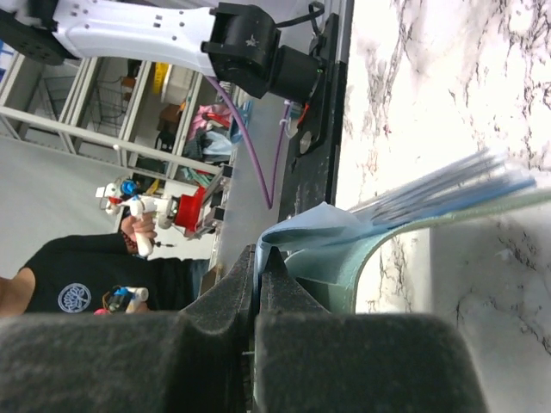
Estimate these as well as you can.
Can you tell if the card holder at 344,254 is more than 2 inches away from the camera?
Yep
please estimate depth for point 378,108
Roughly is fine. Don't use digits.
Twelve inches
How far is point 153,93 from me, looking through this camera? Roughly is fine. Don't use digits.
Eighty-nine inches
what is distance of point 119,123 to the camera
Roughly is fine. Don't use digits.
Eighty-nine inches
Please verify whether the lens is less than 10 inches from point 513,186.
Yep
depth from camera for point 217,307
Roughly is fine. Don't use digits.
Three inches
